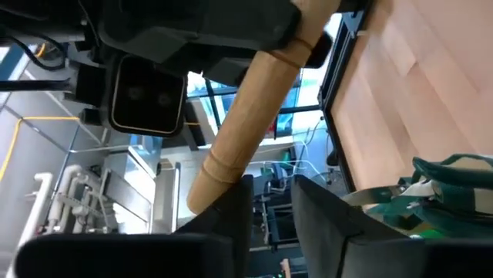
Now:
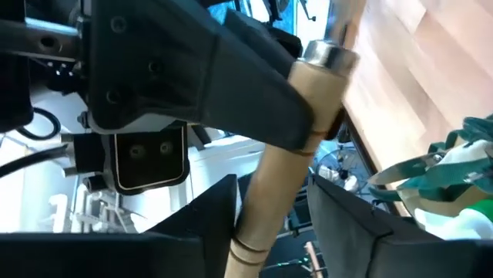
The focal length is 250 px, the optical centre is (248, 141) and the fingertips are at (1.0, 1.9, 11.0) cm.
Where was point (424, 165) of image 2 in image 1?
[390, 194]
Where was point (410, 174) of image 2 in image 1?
[379, 200]
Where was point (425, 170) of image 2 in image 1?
[391, 198]
